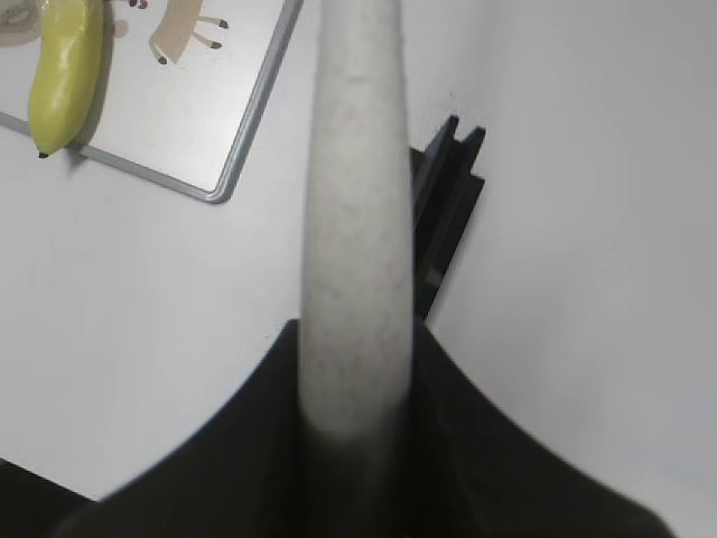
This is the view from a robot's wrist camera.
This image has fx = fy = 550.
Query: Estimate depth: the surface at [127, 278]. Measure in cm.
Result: 39.9
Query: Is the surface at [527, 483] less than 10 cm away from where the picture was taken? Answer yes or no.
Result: yes
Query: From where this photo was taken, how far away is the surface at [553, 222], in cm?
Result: 39.6
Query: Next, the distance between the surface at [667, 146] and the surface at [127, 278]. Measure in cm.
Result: 39.8
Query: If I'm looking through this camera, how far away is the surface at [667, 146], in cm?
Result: 39.4
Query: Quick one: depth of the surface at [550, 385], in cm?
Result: 39.8
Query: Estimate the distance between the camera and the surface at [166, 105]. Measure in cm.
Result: 39.3
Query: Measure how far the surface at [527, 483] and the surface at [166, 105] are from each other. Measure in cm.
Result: 38.7
